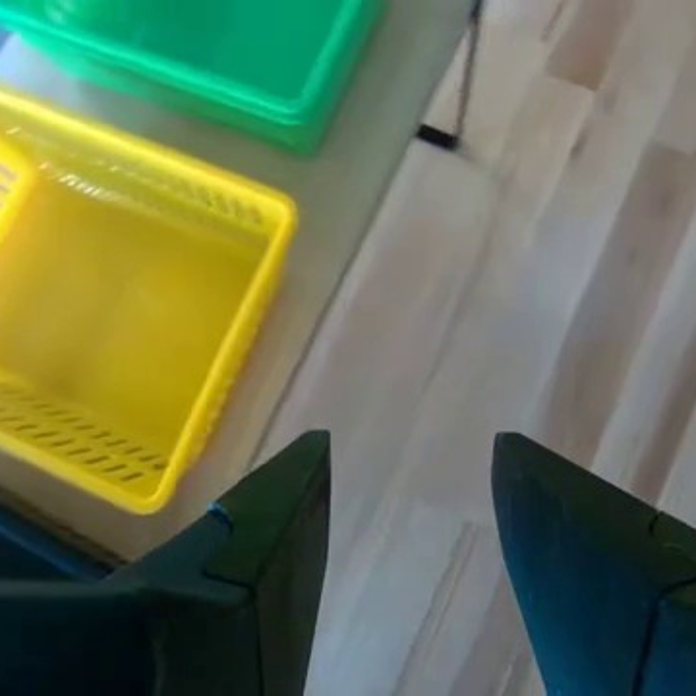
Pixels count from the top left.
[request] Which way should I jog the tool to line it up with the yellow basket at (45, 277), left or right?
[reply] left
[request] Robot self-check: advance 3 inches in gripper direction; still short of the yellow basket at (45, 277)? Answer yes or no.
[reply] yes
